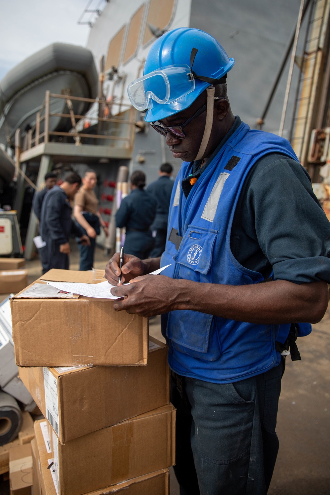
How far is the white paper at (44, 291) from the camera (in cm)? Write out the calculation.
Endpoints: (18, 294), (79, 295)
Physical size ≈ 20.4 cm
Size in the image = √((79 - 18)² + (295 - 294)²) = 61 px
Focal length ≈ 320 px
Depth = focal length × physical size / size in the image = 320 × 20.4 / 61 = 107.0 cm
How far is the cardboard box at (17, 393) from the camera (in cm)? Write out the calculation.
Endpoints: (8, 382), (35, 406)
Physical size ≈ 23.0 cm
Size in the image = √((35 - 8)² + (406 - 382)²) = 36 px
Depth = focal length × physical size / size in the image = 320 × 23.0 / 36 = 204.4 cm
